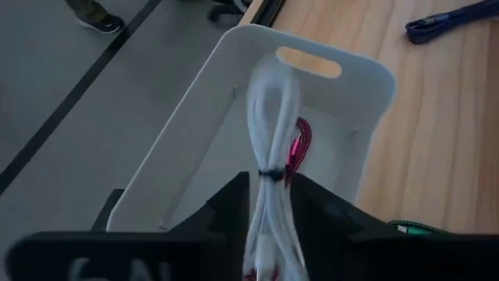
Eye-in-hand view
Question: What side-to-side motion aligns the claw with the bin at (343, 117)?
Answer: 8.2 centimeters to the right

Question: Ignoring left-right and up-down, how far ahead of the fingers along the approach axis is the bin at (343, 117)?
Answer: 15.2 centimeters

